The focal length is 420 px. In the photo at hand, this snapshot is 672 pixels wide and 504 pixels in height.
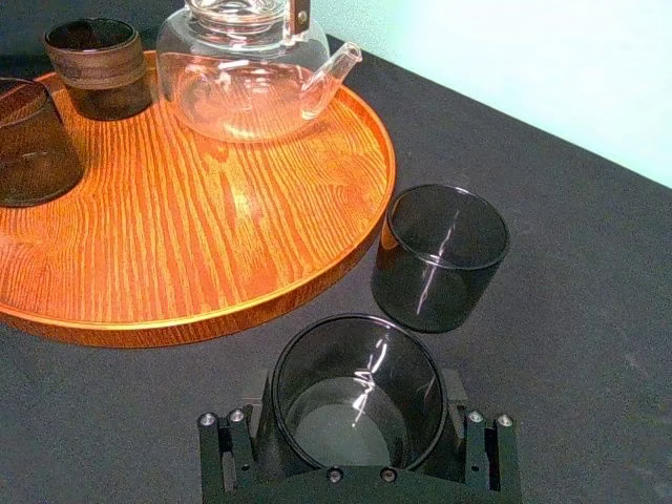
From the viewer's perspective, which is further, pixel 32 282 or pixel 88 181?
pixel 88 181

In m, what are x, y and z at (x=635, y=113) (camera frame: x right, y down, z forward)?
(0.255, -0.124, 0.350)

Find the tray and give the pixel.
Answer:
(211,242)

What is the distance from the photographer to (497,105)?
1.411ft

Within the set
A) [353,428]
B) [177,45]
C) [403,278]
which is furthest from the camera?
[177,45]

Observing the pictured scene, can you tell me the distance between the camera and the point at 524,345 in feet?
0.777

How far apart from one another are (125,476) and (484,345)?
19.0 cm

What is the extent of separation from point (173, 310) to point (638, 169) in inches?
16.00

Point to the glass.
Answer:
(357, 362)

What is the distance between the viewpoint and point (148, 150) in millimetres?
331

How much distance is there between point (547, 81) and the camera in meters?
0.384

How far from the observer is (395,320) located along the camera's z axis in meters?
0.241

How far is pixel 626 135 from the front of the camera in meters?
0.365

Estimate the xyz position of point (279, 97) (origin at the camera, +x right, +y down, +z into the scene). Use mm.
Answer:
(-44, -122, 310)

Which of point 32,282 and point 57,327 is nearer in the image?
point 57,327

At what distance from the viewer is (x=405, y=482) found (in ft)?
0.390

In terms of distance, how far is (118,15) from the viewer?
52.2 centimetres

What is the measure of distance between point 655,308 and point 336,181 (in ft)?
0.761

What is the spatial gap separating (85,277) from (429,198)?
210mm
